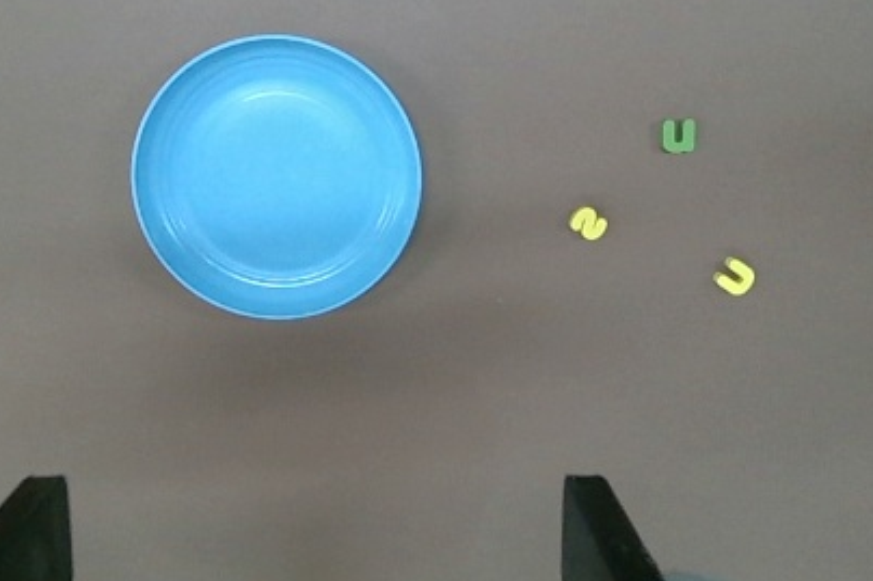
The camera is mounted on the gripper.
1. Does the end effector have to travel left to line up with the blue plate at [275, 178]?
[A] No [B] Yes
B
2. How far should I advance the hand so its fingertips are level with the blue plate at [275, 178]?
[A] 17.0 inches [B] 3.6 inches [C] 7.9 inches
A
